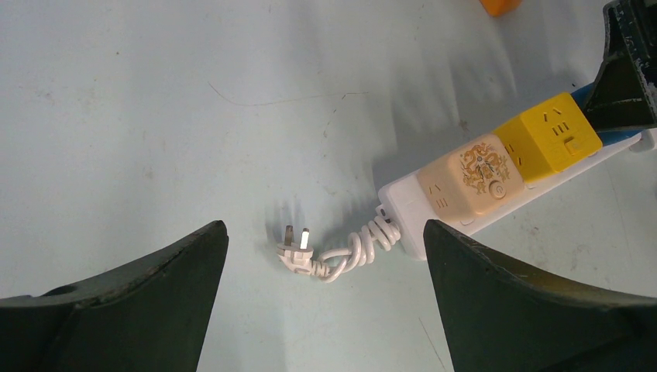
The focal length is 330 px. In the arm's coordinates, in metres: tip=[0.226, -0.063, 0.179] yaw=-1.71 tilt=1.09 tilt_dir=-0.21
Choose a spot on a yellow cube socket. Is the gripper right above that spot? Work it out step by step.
Yellow cube socket: pixel (548, 137)
Going straight down, the gripper lands at: (304, 241)
Gap right in the picture ≈ 0.203 m
Gap up in the picture ≈ 0.084 m
Picture right, in the arm's axes = (cos(yaw), sin(yaw)) = (cos(-1.71), sin(-1.71)) = (-0.139, -0.990)
Picture up, in the arm's axes = (-sin(yaw), cos(yaw)) = (0.990, -0.139)
Move = gap right × picture right + gap up × picture up = 0.203 × (-0.139, -0.990) + 0.084 × (0.990, -0.139) = (0.055, -0.213) m
New position = tip + move = (0.226, -0.063) + (0.055, -0.213) = (0.281, -0.276) m
Distance to move = √(0.055² + (-0.213)²) = 0.220 m
Lined up (within 0.02 m)? 0.220 ≥ 0.02, so no
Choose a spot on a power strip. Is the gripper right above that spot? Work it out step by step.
Power strip: pixel (404, 208)
Going straight down, the gripper lands at: (304, 241)
Gap right in the picture ≈ 0.094 m
Gap up in the picture ≈ 0.029 m
Picture right, in the arm's axes = (cos(yaw), sin(yaw)) = (cos(-1.71), sin(-1.71)) = (-0.139, -0.990)
Picture up, in the arm's axes = (-sin(yaw), cos(yaw)) = (0.990, -0.139)
Move = gap right × picture right + gap up × picture up = 0.094 × (-0.139, -0.990) + 0.029 × (0.990, -0.139) = (0.016, -0.097) m
New position = tip + move = (0.226, -0.063) + (0.016, -0.097) = (0.242, -0.160) m
Distance to move = √(0.016² + (-0.097)²) = 0.098 m
Lined up (within 0.02 m)? 0.098 ≥ 0.02, so no
